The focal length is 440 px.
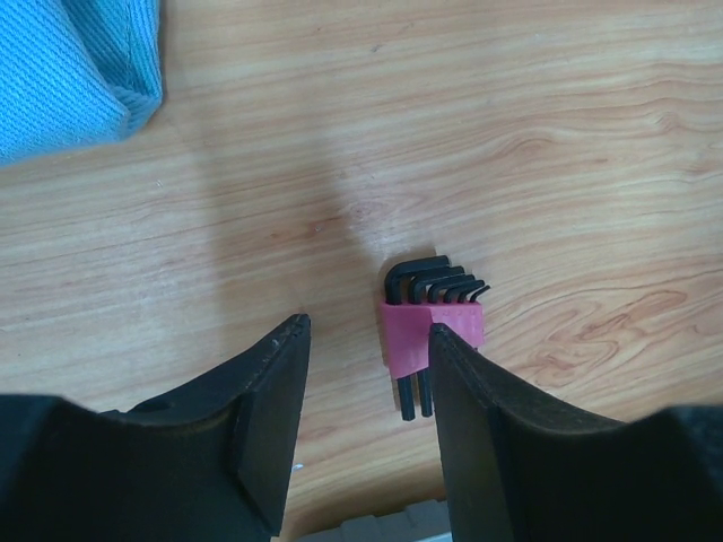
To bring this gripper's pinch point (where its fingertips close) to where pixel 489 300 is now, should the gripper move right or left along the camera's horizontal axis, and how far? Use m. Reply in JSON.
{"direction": "right", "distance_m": 0.047}

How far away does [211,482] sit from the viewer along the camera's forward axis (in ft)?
0.214

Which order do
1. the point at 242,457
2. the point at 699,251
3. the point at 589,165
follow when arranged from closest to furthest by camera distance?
the point at 242,457, the point at 589,165, the point at 699,251

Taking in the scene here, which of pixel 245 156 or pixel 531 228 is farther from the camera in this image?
pixel 531 228

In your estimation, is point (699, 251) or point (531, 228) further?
point (699, 251)

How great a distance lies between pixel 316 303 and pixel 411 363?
0.130ft

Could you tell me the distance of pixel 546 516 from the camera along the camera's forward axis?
56 mm

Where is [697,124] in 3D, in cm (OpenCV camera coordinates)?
(12.8, -5.8, 16.9)

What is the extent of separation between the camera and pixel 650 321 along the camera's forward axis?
189 mm

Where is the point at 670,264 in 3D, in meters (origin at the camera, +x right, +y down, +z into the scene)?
(0.127, -0.004, 0.184)

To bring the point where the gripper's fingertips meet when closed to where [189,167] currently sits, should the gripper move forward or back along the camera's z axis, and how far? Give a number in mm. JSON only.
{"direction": "back", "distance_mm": 18}

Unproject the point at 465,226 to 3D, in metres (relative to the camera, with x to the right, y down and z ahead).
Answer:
(0.035, -0.017, 0.157)

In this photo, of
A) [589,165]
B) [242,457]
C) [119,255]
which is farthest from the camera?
[589,165]

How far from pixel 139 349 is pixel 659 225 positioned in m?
0.200

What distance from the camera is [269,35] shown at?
12.7cm

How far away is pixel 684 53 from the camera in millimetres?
160

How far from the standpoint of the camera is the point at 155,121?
0.413 ft

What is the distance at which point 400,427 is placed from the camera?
0.173m

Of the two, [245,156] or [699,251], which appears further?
[699,251]

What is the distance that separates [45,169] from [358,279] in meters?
0.097

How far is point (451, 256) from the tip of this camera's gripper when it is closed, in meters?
0.041

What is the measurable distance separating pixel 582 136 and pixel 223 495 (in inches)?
6.27

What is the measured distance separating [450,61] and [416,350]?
0.317 feet

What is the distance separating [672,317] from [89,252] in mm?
227

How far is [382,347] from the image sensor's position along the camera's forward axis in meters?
0.162

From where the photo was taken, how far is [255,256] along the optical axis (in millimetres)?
143

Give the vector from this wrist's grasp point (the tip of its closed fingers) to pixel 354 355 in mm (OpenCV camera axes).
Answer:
(-4, 10, 10)
